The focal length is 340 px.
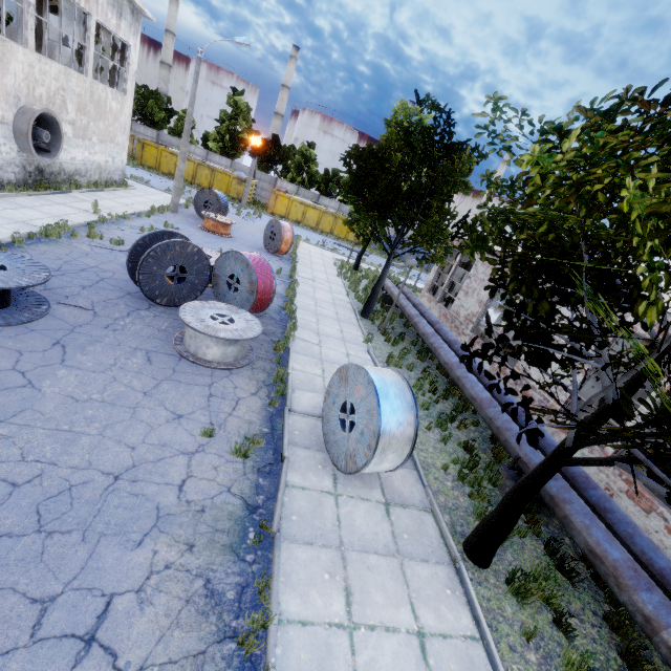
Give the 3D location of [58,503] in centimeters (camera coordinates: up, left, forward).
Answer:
(-218, 359, 435)

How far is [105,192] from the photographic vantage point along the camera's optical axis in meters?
19.9

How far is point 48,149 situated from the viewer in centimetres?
1546

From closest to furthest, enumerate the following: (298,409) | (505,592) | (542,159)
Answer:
(542,159), (505,592), (298,409)

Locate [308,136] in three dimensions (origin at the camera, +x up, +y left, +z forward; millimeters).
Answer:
(40158, 5404, 67812)

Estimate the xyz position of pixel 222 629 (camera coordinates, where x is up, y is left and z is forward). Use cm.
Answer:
(-334, 128, 381)

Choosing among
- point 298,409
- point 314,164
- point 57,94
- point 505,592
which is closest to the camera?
point 505,592

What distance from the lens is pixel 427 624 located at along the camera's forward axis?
4.65 metres

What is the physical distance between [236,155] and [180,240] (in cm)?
4277

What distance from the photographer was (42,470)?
465 cm

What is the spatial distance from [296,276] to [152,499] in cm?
1416

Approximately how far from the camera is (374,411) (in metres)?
5.74

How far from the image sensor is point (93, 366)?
6.78m

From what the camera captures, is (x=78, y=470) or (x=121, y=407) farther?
(x=121, y=407)

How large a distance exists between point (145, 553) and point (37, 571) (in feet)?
3.41

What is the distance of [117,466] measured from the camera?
16.7 feet

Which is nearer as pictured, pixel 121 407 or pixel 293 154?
pixel 121 407

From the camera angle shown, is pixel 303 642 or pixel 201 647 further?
pixel 303 642

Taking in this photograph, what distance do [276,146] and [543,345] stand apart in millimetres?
50212

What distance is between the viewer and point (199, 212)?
74.2 ft

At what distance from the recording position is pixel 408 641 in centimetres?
438

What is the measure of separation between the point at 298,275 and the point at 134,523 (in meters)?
15.5

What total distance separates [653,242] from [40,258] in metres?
13.6
